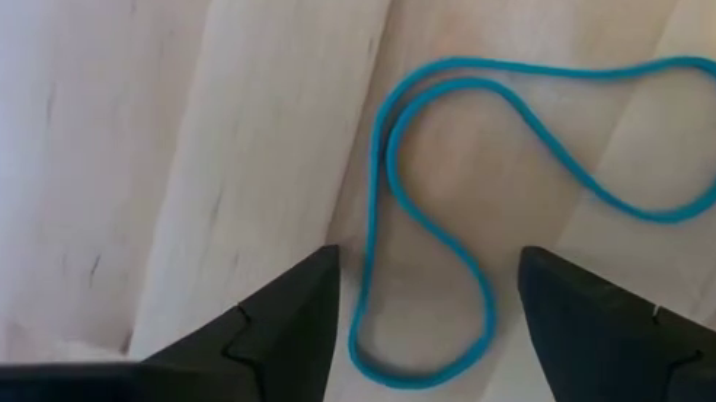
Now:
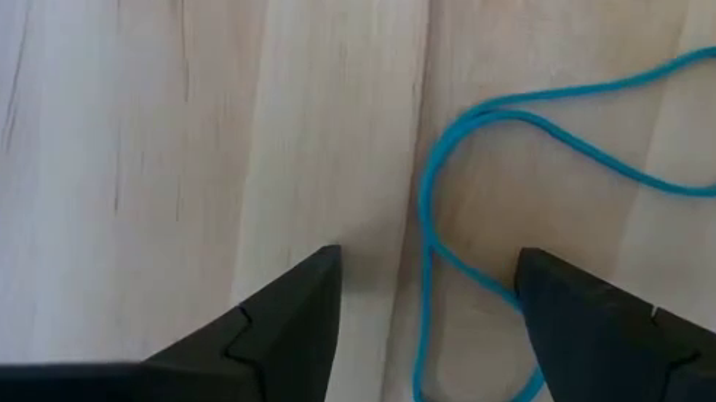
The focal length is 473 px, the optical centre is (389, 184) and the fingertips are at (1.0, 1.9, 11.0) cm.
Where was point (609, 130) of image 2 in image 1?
[569, 119]
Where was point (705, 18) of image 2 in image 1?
[689, 25]
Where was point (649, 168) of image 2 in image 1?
[601, 173]
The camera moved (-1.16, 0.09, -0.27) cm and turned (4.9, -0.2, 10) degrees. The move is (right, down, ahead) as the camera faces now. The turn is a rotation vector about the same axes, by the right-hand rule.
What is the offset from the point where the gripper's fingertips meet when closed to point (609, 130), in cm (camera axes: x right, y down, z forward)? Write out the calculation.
Same point in image 1: (569, 119)
Lens distortion: small
Corrected for the turn = (569, 119) rotated by (-4.9, 0.2, -10) degrees = (559, 130)
Parallax in x = 559 - 609 = -50 px
Pixels from centre = 559 - 389 = 170 px
Depth = (focal length · move right - pixels from centre · move ahead) / parallax = (473 · (-1.16) - 170 · (-0.27)) / (-50) = (-548.68 - (-45.9)) / (-50) = -502.78 / (-50) = 10.1 cm
Right of the camera = (x - centre x) · depth / focal length = (609 - 389) · 10.1 / 473 = 4.7 cm
Down from the camera = (y - centre y) · depth / focal length = (130 - 184) · 10.1 / 473 = -1.2 cm
From the fingertips = (right, down, depth) - fingertips = (4.7, -1.2, 10.1) - (1.0, 1.9, 11.0) = (3.7, -3.1, -0.9) cm
Would the fingertips close on that exact spot? no
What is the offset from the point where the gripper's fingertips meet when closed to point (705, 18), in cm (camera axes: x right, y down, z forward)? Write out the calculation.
Same point in image 1: (689, 25)
Lens distortion: small
Corrected for the turn = (689, 25) rotated by (-4.9, 0.2, -10) degrees = (655, 20)
Parallax in x = 655 - 705 = -50 px
Pixels from centre = 655 - 389 = 266 px
Depth = (focal length · move right - pixels from centre · move ahead) / parallax = (473 · (-1.16) - 266 · (-0.27)) / (-50) = (-548.68 - (-71.82)) / (-50) = -476.86 / (-50) = 9.5 cm
Right of the camera = (x - centre x) · depth / focal length = (705 - 389) · 9.5 / 473 = 6.3 cm
Down from the camera = (y - centre y) · depth / focal length = (18 - 184) · 9.5 / 473 = -3.3 cm
From the fingertips = (right, down, depth) - fingertips = (6.3, -3.3, 9.5) - (1.0, 1.9, 11.0) = (5.3, -5.2, -1.5) cm
Would the fingertips close on that exact spot? no
